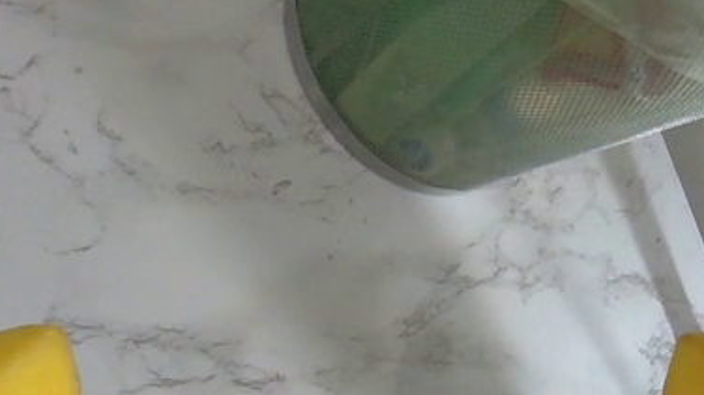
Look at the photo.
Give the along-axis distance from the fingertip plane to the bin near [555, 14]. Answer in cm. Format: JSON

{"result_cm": 25.4}

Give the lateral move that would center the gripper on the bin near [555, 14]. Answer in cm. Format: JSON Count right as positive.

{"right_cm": 8.2}

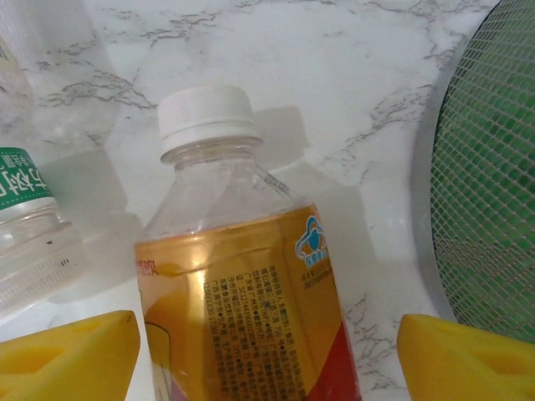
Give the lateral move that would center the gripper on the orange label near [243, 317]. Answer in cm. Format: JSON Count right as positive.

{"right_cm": -0.6}

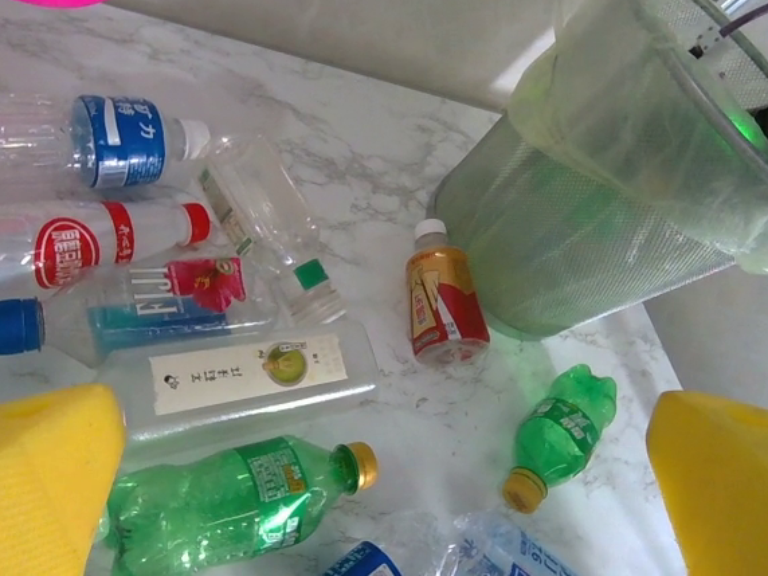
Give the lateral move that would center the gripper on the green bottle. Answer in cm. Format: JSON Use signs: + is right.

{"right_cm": -8.8}

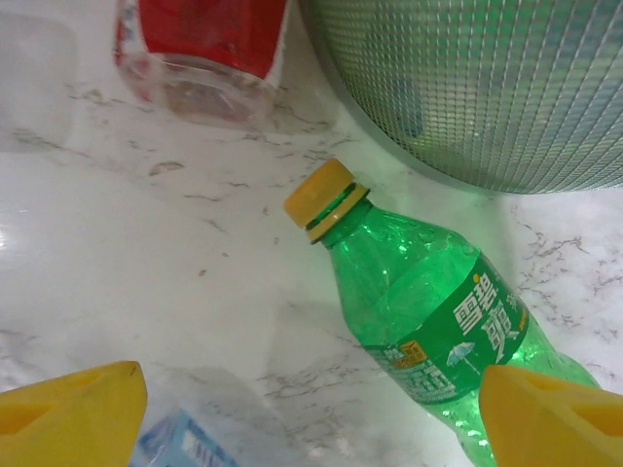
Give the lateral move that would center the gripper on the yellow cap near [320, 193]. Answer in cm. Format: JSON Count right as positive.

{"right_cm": 0.2}

